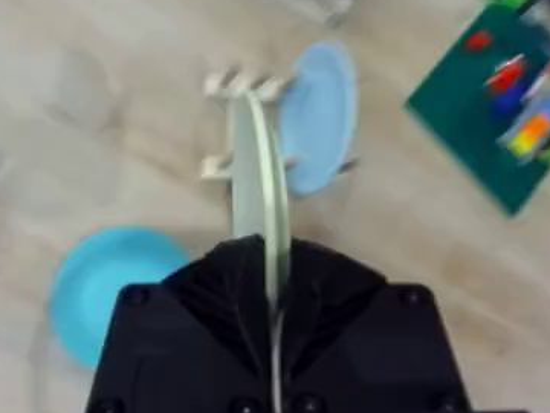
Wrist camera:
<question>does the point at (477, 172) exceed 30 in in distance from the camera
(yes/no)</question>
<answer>no</answer>
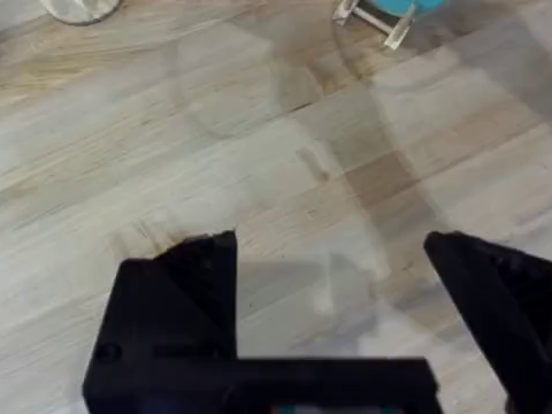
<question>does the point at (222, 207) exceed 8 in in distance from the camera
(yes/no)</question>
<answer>yes</answer>
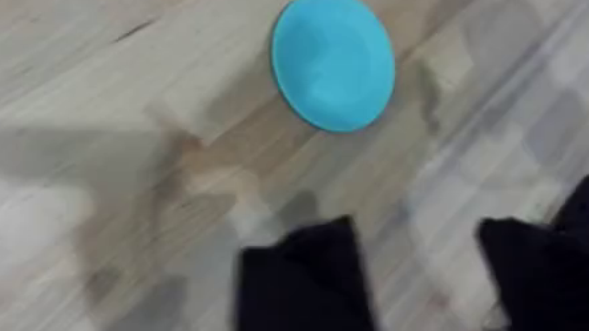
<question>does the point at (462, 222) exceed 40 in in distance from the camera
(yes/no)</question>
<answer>no</answer>
